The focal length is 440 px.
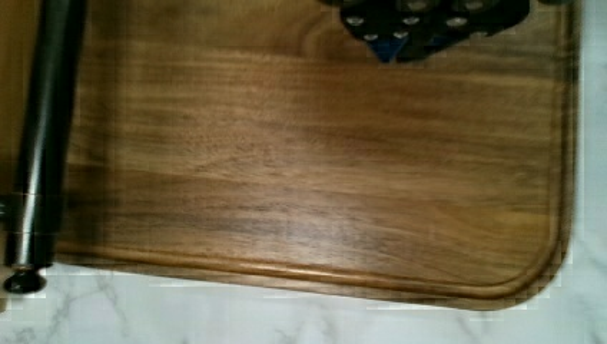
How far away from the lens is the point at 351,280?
279mm

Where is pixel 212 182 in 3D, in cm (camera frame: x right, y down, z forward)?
(-6.4, 1.0, 28.8)

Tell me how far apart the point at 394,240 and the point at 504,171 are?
3.23 inches

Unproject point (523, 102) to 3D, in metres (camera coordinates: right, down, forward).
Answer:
(0.136, -0.041, 0.284)

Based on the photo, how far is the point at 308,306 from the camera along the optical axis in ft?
0.957

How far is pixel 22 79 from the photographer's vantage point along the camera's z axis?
0.276 metres

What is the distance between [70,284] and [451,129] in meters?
0.273

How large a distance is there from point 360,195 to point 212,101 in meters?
0.115

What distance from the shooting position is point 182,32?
29.8 centimetres

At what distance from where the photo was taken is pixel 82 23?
0.769 ft

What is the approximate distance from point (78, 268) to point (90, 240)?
30 mm

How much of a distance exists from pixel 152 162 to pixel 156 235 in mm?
48

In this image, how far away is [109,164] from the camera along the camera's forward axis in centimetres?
29.1

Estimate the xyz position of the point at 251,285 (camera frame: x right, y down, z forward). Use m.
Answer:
(-0.038, 0.076, 0.283)

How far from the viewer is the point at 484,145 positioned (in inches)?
11.11

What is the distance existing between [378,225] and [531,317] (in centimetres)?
11.4

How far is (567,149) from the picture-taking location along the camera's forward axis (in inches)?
11.03

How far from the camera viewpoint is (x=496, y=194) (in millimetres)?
279
